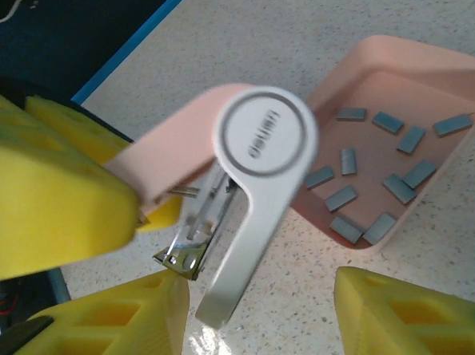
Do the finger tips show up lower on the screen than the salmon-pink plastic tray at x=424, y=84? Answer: yes
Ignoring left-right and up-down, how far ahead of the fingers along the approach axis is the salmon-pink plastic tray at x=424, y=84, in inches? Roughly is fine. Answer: 9 in
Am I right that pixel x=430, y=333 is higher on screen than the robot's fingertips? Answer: no
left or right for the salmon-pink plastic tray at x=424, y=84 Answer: right
